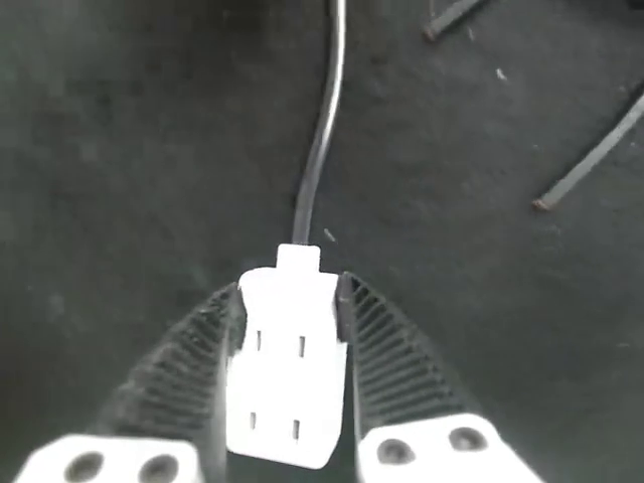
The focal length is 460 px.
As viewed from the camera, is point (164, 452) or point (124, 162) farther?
point (124, 162)

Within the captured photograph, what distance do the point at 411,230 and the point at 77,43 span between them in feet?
0.346

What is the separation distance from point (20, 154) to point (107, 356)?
61 millimetres

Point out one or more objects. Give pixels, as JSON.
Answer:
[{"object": "white socket block", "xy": [290, 393]}]

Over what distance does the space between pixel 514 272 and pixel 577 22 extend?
75 mm

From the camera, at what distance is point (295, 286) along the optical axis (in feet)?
0.402

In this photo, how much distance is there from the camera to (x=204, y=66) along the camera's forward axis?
0.412 ft

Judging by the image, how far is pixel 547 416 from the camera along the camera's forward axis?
14.5 centimetres

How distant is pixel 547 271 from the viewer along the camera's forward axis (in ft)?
0.460

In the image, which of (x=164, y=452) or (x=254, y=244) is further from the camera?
(x=254, y=244)

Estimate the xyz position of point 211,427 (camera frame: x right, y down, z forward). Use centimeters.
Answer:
(-1.9, 3.4, 8.2)

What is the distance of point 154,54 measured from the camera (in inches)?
4.90

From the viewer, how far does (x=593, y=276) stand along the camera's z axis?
0.141 m

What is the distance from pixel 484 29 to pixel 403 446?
113 millimetres

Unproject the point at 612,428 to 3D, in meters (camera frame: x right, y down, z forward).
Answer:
(0.096, 0.063, 0.148)

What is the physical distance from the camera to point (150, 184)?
0.420ft

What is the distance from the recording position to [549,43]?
13.2 cm

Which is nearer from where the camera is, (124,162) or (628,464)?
(124,162)
